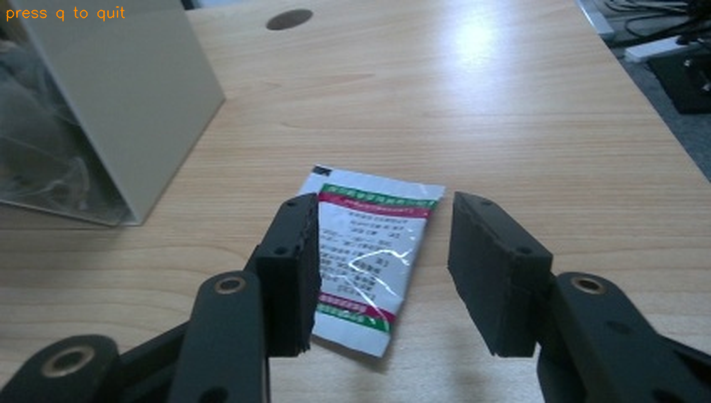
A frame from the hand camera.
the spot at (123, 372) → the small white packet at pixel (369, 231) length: 11.3 cm
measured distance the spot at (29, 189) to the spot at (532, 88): 26.2 cm
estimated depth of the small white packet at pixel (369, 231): 16.0 cm
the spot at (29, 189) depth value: 15.4 cm
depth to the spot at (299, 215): 8.9 cm
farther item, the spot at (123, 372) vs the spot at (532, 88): The spot at (532, 88)
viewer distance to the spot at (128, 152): 19.1 cm
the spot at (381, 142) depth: 21.1 cm
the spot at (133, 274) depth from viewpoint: 17.7 cm
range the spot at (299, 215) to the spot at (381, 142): 13.0 cm
